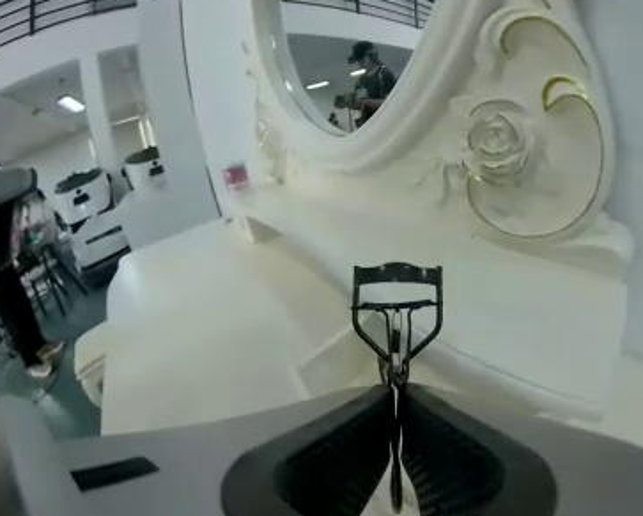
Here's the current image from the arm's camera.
Taking depth into account, pixel column 512, row 20 and pixel column 576, row 366 are 0.24 m apart.
Straight-line distance, pixel column 475, row 325 to pixel column 390, row 146: 0.21 m.
The z-distance from the camera to pixel column 576, row 366 is 0.10 m.
